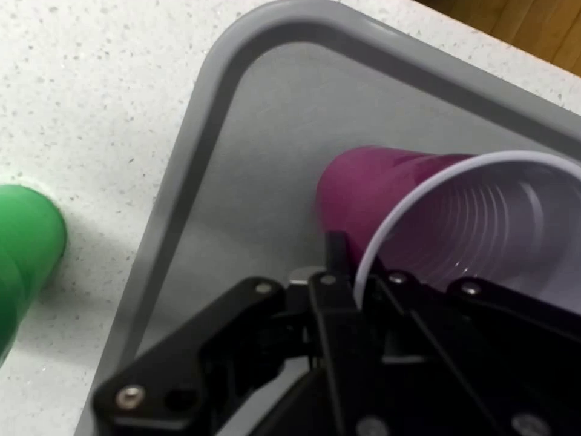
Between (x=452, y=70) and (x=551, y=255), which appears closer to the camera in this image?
(x=551, y=255)

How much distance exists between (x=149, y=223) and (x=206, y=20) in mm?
114

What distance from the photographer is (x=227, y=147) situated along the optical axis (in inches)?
9.86

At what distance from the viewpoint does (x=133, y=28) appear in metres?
0.226

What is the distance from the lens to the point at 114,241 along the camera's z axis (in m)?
0.266

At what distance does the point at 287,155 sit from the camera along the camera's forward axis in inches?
10.08

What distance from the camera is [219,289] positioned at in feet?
0.924

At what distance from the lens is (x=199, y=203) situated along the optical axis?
0.260m

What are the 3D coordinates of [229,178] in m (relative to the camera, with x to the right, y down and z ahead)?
(-0.036, -0.023, 0.257)

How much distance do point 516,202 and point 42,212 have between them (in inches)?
9.18

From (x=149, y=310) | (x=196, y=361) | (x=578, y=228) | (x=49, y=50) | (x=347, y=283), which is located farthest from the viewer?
(x=149, y=310)

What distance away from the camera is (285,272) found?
282 millimetres

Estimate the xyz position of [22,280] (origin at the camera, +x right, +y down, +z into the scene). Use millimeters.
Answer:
(-119, 28, 189)

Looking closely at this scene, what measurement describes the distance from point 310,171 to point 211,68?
81 millimetres

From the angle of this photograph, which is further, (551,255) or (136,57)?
(136,57)

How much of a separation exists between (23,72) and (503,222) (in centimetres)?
24.8

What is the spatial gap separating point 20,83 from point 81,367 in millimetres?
187

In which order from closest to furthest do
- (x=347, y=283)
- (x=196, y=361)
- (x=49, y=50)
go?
(x=196, y=361) → (x=347, y=283) → (x=49, y=50)

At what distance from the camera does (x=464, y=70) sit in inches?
9.28

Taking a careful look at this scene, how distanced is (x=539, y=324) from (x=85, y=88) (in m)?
0.232

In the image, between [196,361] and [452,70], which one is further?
[452,70]

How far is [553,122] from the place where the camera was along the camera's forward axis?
0.824 ft

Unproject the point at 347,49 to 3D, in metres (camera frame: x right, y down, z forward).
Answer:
(0.030, -0.089, 0.236)
